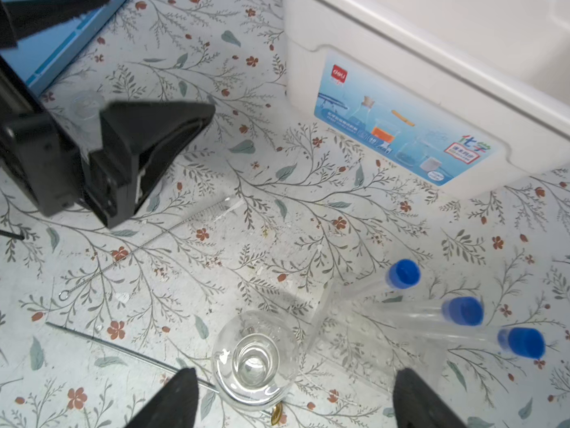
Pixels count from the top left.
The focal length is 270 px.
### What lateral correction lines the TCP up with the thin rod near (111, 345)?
Left 185 mm

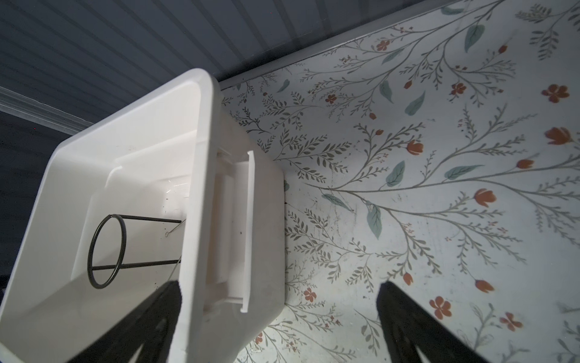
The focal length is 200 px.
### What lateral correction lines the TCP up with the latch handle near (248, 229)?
Left 20 mm

